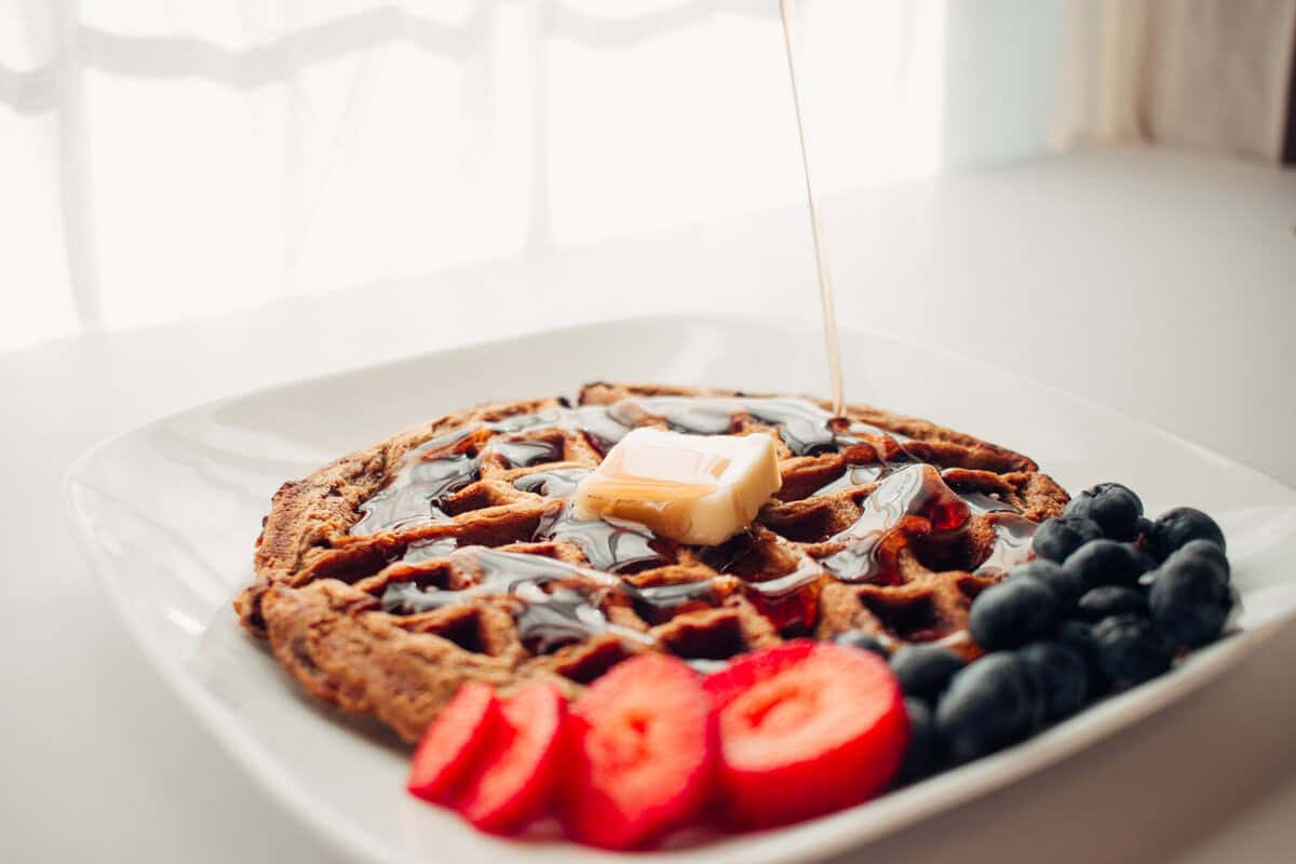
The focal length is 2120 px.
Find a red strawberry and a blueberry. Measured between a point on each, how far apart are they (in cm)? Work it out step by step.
Red strawberry: at (806, 732), depth ~ 34.1 cm
Blueberry: at (987, 706), depth ~ 34.6 cm
Gap in the image plane ~ 3.0 cm
Depth gap = 34.6 - 34.1 = 0.5 cm
Total distance = sqrt(gap in the image plane**2 + depth gap**2) = sqrt(3.0**2 + 0.5**2) = 3.0 cm
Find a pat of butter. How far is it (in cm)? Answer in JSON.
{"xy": [685, 483], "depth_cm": 41.0}
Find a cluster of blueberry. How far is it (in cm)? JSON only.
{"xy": [1068, 628], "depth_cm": 36.7}
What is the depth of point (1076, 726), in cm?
34.9
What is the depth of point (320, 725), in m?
0.368
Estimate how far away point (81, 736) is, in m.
0.397
